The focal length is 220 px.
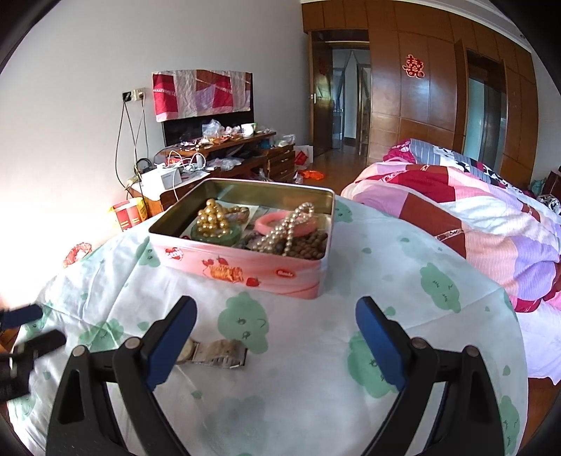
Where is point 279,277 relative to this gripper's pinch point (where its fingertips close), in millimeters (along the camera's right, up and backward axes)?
(5, 3, -60)

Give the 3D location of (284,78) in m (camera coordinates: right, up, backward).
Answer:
(0.127, 1.914, -2.030)

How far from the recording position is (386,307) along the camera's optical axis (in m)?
0.177

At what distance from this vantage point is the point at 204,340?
0.527 ft

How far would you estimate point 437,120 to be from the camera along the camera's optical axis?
5.856 ft

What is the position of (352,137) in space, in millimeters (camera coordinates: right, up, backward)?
(1586, 2034, -3748)

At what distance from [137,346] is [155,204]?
3.921 ft

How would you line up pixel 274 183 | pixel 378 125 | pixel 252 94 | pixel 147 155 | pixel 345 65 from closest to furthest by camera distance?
pixel 274 183 → pixel 147 155 → pixel 252 94 → pixel 378 125 → pixel 345 65

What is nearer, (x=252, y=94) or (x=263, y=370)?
(x=263, y=370)

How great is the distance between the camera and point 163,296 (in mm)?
197

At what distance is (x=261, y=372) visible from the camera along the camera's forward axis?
0.138 m

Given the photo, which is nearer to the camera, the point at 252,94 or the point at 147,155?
the point at 147,155

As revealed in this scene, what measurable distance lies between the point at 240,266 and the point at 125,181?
56.02 inches

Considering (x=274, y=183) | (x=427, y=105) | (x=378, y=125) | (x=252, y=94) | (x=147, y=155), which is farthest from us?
(x=378, y=125)

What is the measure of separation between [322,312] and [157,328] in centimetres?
14.5

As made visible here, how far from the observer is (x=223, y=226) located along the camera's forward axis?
256mm

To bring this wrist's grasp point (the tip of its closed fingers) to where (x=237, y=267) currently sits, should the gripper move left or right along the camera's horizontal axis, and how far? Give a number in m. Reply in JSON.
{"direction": "left", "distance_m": 0.035}

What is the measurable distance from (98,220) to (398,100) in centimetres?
334.8

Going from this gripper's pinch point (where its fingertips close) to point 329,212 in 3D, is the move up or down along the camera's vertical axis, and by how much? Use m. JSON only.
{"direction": "up", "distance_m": 0.075}

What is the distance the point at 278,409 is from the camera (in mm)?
112

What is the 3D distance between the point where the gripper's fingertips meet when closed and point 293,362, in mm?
61

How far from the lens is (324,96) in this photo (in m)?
2.806

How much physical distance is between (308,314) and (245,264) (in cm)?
7.3

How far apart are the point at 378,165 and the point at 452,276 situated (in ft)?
2.691

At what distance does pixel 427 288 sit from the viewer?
182 mm

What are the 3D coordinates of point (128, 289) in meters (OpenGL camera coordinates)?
(-0.165, -0.057, -0.200)

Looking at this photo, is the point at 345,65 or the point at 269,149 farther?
the point at 345,65
